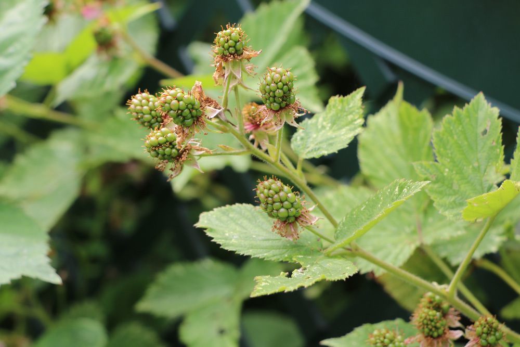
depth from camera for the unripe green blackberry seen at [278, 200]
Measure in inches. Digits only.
9.3

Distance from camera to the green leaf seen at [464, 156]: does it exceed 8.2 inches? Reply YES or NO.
YES

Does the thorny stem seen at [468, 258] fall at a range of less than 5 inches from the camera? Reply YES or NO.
NO

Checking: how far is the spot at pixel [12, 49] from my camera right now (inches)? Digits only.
13.4

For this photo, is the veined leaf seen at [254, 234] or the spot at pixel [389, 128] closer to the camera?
veined leaf seen at [254, 234]

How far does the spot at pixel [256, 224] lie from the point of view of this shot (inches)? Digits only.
10.0

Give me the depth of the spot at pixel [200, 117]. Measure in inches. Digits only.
9.5

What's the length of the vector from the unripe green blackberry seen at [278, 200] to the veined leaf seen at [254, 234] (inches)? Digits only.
0.8

